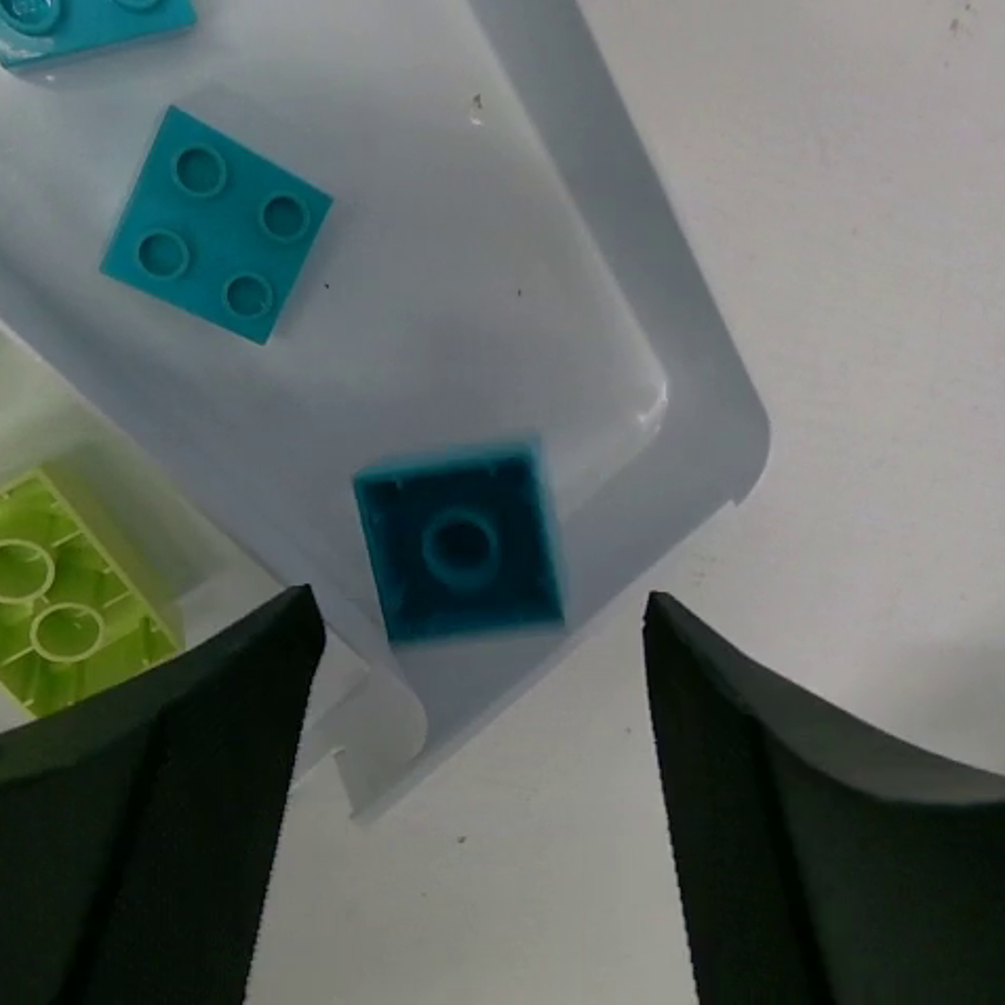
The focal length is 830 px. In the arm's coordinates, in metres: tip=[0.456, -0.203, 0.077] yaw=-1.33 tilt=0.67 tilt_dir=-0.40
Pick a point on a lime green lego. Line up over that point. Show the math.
Lime green lego: pixel (30, 578)
Where the gripper would land: (419, 537)
Error right in the image ≈ -0.075 m
Error up in the image ≈ 0.002 m
Image right, in the arm's axes = (cos(yaw), sin(yaw)) = (cos(-1.33), sin(-1.33)) = (0.238, -0.971)
Image up, in the arm's axes = (-sin(yaw), cos(yaw)) = (0.971, 0.238)
Move = error right × image right + error up × image up = -0.075 × (0.238, -0.971) + 0.002 × (0.971, 0.238) = (-0.016, 0.073) m
Target = tip + move = (0.456, -0.203) + (-0.016, 0.073) = (0.440, -0.130) m
Distance to move = √((-0.016)² + 0.073²) = 0.075 m
Lined up already (within 0.02 m)? 0.075 ≥ 0.02, so no
